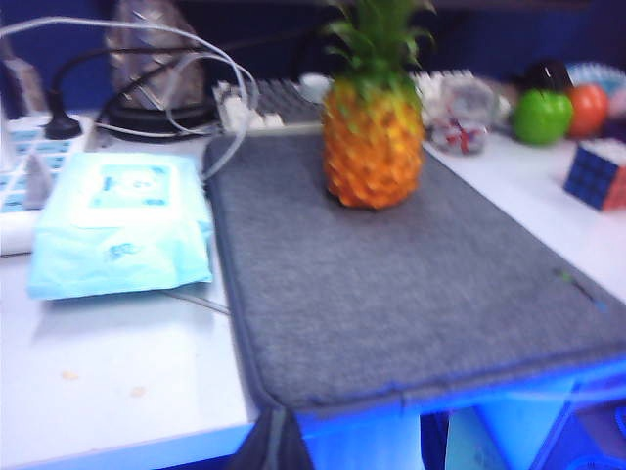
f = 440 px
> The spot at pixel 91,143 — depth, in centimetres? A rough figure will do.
52 centimetres
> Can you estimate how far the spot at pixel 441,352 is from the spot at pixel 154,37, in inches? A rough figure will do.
20 inches
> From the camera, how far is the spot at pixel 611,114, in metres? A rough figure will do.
0.66 metres
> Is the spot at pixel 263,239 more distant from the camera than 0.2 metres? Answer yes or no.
yes
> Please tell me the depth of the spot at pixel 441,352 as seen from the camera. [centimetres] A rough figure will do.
26 centimetres
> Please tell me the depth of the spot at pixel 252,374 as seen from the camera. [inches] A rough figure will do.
10 inches
